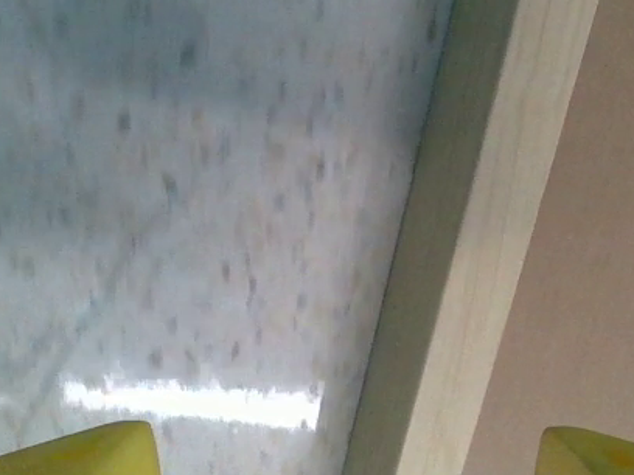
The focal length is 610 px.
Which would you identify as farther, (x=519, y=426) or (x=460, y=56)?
(x=519, y=426)

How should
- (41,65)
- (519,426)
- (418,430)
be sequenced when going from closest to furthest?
(41,65) < (418,430) < (519,426)

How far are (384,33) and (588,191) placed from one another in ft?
0.23

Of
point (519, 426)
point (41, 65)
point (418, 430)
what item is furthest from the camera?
point (519, 426)

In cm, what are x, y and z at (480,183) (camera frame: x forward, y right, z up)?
(12.6, 3.5, 1.1)

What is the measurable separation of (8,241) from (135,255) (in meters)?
0.03

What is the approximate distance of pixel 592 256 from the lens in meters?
0.17

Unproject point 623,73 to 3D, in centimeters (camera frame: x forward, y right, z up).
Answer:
(15.1, 7.9, 4.2)

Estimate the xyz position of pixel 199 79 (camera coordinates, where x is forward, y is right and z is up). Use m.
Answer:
(0.124, -0.024, 0.032)

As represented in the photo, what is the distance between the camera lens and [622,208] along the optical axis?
6.45 inches

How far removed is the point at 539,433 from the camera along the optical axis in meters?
0.18

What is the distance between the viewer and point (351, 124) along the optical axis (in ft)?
0.45

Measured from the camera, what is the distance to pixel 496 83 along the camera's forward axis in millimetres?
122

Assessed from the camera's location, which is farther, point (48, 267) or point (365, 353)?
point (365, 353)

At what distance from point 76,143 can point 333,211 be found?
5.7cm

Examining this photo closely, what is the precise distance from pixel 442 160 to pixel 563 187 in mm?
43

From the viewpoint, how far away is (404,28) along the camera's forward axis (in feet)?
0.44

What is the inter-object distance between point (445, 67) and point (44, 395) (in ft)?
0.38

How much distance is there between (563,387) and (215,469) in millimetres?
103

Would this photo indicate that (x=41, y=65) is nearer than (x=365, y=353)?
Yes

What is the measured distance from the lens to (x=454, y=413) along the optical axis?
0.14 m

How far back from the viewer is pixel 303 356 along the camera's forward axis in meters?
0.15

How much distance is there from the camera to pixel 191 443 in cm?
14.8
